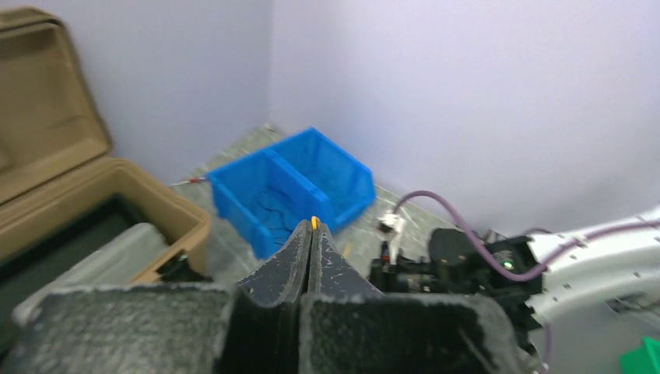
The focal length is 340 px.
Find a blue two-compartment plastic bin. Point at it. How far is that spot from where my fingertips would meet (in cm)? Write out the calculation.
Where the fingertips would meet: at (315, 228), depth ≈ 14.9 cm
Blue two-compartment plastic bin: at (299, 179), depth ≈ 72.4 cm
Forward = object depth - fingertip depth = 72.4 - 14.9 = 57.5 cm
Right of the fingertips ≈ -5.8 cm
Down from the fingertips ≈ -3.8 cm
Distance = √(forward² + right² + down²) = √(57.5² + (-5.8)² + (-3.8)²) = 57.9 cm
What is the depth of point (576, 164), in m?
0.671
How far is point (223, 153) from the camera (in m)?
0.911
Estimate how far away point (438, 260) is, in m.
0.425
